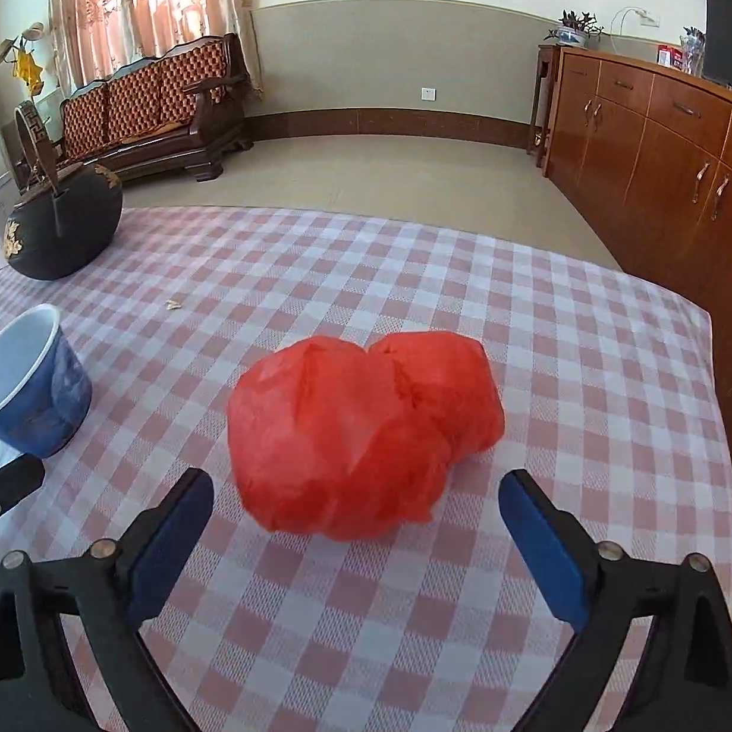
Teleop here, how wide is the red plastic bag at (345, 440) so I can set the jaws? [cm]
Roughly 6 centimeters.
